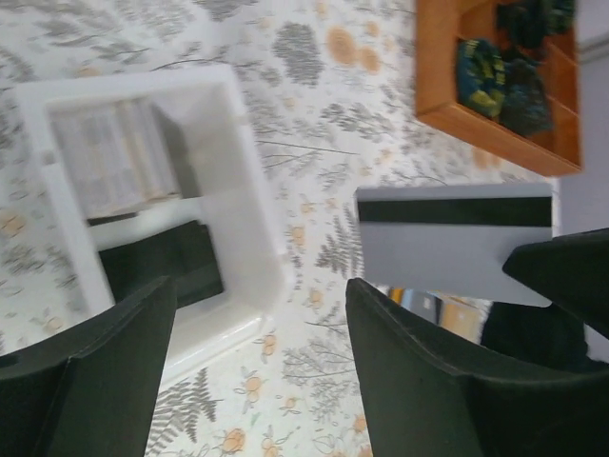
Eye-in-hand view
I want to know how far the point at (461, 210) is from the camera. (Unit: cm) 18.1
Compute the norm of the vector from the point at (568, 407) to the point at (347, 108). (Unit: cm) 39.5
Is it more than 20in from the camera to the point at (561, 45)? yes
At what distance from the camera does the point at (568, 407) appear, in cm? 4.8
